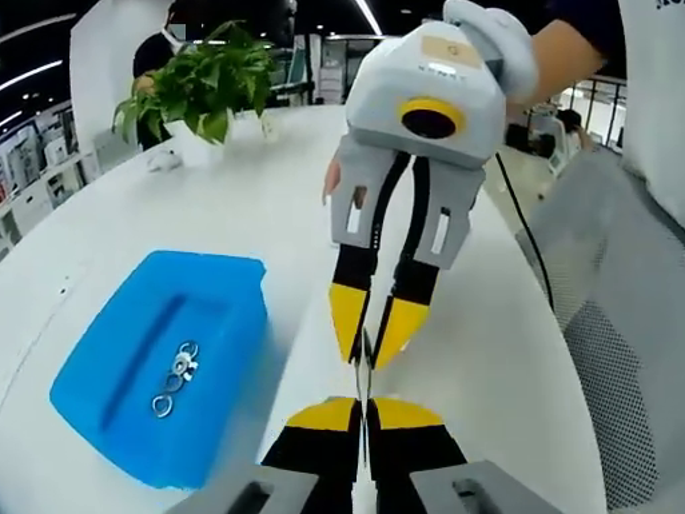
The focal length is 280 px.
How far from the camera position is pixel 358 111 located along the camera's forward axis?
10.9 centimetres

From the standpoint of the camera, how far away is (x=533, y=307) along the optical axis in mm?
224

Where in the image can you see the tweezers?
(359,379)

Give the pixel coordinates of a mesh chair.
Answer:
[624,351]

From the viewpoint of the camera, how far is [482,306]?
0.756 feet

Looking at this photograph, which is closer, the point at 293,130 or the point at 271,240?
the point at 271,240

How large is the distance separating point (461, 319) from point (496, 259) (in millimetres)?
114

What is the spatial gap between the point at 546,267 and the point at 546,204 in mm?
85

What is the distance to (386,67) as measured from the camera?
8.5 centimetres

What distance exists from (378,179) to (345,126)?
34.30 inches

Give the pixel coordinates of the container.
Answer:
[104, 391]

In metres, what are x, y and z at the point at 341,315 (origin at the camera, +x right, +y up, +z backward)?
(-0.001, -0.032, -0.152)

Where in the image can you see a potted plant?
(203,83)

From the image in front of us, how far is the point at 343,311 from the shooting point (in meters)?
0.152

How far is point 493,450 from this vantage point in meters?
0.126

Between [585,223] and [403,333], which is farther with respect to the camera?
[585,223]

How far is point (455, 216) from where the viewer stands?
145 mm

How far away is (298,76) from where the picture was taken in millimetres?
1506

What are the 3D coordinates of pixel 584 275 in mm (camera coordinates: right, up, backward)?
(266, -17, -226)

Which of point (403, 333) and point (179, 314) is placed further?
point (179, 314)

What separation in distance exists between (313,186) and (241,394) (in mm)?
352
